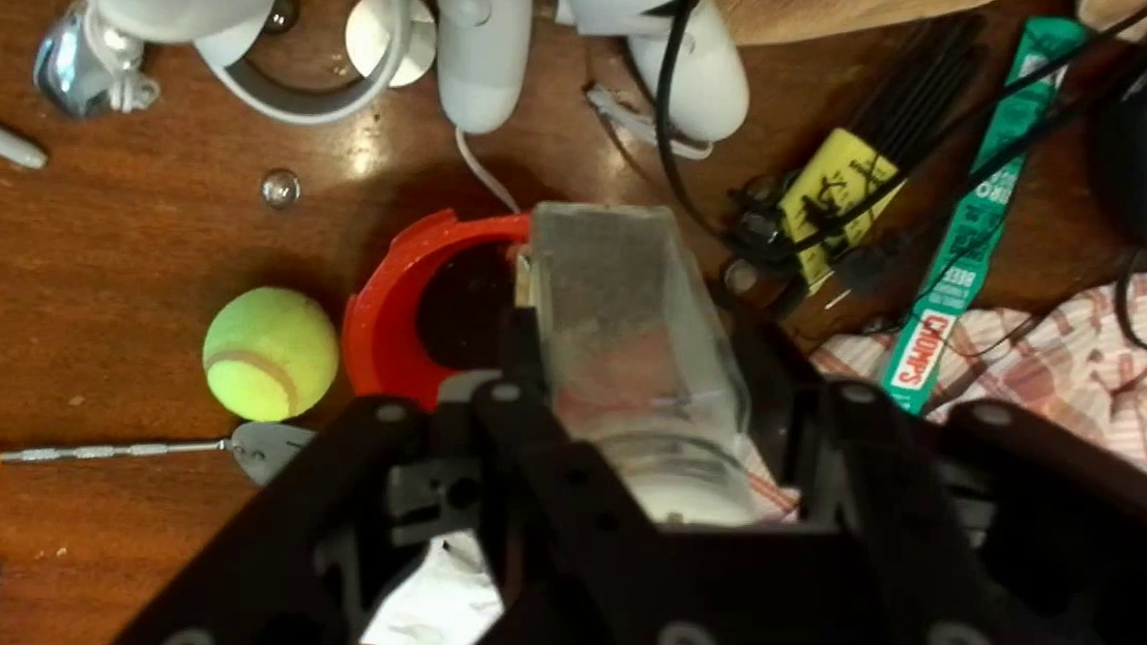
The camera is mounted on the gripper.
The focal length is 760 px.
What's the tennis ball at [269, 356]'s width?
Options: 9.1 cm | 4.2 cm | 6.2 cm
-> 6.2 cm
The tennis ball at [269, 356] and the bottle at [623, 282]: which of them is farther from the lens?
Options: the bottle | the tennis ball
-> the tennis ball
